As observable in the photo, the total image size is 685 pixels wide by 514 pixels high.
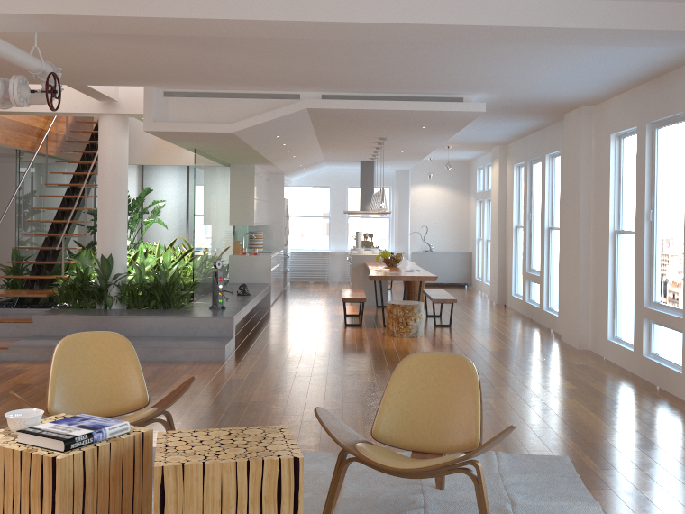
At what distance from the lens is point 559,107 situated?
8.84 metres

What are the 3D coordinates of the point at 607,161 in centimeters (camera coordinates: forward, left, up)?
(819, -277, 99)

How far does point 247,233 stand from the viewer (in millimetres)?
14099

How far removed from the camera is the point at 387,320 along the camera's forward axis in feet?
32.1

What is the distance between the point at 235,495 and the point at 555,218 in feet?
27.7

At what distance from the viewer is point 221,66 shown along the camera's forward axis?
6792mm

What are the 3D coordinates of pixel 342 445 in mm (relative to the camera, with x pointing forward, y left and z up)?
(3593, -4, -837)

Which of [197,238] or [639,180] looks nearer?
[639,180]

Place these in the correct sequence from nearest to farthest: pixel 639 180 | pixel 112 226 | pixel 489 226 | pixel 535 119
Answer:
pixel 639 180
pixel 112 226
pixel 535 119
pixel 489 226

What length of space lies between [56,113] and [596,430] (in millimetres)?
6823

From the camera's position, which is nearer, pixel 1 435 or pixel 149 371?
pixel 1 435

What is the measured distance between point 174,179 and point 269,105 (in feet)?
19.0

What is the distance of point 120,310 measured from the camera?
9.04m

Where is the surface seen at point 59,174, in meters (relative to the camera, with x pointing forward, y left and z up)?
(12.20, 4.24, 1.25)

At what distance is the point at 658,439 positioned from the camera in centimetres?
522

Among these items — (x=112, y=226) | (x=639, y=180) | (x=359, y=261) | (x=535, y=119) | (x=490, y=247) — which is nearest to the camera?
(x=639, y=180)

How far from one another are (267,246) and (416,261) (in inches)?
136

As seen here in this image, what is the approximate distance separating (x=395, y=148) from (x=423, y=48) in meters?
6.45

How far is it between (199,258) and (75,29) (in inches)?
211

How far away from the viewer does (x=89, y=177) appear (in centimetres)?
1139

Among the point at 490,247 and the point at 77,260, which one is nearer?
the point at 77,260

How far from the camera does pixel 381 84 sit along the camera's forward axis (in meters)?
7.53

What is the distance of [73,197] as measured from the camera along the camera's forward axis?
35.6 ft
